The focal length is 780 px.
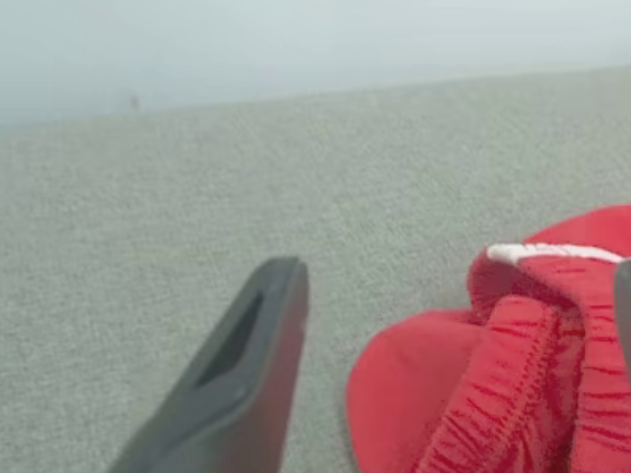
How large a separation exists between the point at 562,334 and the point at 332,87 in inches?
17.58

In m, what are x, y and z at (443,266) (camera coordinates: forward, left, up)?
(0.293, -0.050, -0.011)

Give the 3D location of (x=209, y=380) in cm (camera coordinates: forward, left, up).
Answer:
(8.6, 1.1, -1.6)

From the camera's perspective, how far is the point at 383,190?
0.33 m

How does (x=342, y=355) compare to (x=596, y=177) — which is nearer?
(x=342, y=355)

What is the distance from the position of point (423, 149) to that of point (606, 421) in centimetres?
22.8

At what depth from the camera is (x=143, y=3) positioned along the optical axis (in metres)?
0.51

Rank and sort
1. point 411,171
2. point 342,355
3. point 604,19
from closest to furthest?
point 342,355 → point 411,171 → point 604,19

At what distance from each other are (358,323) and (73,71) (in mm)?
337

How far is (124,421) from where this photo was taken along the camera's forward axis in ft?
0.76

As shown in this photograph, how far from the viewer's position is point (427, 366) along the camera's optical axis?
0.22 meters

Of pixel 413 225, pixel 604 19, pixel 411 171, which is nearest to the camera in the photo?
pixel 413 225

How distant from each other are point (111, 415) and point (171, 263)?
6.9 cm

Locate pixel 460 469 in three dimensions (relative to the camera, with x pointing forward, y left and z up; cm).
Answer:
(17.1, -3.4, -5.3)

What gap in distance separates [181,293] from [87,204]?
0.07 meters

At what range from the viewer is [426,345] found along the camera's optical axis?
218 mm

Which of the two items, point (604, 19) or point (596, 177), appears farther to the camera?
point (604, 19)

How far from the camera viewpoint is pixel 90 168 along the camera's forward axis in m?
0.33

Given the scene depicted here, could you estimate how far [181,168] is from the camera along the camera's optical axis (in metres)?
0.34

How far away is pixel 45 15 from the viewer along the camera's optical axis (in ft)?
1.63

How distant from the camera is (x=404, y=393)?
22.0 centimetres

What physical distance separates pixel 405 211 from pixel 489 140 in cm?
8.1
